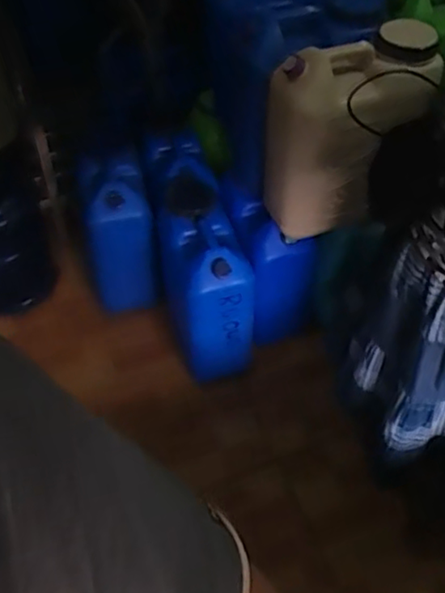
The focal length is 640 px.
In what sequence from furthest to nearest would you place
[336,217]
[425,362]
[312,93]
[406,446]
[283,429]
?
[283,429]
[336,217]
[312,93]
[406,446]
[425,362]

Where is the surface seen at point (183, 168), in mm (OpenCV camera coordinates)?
(-105, -342, 1687)

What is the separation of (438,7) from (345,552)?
125.0 cm

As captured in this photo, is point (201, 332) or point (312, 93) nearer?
point (312, 93)

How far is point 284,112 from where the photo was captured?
134.9 cm

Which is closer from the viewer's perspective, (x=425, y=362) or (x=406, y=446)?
(x=425, y=362)

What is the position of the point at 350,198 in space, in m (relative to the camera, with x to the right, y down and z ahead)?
(0.286, -0.218, 1.403)

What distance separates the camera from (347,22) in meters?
1.352

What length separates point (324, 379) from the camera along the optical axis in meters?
1.555

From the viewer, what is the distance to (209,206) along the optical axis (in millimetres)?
1582

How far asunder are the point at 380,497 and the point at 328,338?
1.316 ft

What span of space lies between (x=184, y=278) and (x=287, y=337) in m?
0.352

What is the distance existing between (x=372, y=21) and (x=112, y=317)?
112.6cm

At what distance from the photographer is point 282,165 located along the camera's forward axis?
4.674ft

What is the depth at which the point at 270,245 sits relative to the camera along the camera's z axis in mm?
1583

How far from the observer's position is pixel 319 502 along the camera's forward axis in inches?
58.05

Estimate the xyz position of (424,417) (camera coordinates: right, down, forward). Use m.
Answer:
(0.347, 0.208, 1.104)

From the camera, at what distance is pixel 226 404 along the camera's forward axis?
1.682m

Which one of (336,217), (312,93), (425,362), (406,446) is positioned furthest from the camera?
(336,217)

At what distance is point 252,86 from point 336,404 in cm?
88.8

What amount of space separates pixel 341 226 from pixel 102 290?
2.623 ft

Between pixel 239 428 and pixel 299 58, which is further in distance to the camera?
pixel 239 428

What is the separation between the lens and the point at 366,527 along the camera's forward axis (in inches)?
56.81
